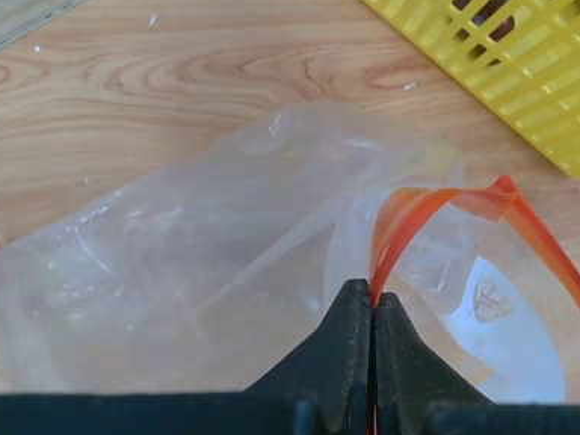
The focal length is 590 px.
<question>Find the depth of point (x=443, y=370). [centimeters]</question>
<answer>8.9 cm</answer>
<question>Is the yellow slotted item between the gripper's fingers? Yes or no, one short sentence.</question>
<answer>No, the yellow slotted item is off in the top right corner.</answer>
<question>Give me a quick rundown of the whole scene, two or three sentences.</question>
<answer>A dark gripper is pinching the orange edge of a clear plastic bag lying on a wood-grain surface. A yellow slotted basket is partly visible at the top right, with something dark showing through its holes. A pale grey strip crosses the top left corner.</answer>
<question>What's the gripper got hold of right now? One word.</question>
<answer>Bag</answer>
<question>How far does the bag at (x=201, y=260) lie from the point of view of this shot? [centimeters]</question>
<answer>34.1 cm</answer>
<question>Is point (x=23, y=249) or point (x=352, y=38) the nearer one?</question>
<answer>point (x=23, y=249)</answer>
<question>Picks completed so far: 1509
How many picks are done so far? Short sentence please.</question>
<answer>1509 picks have been completed so far.</answer>
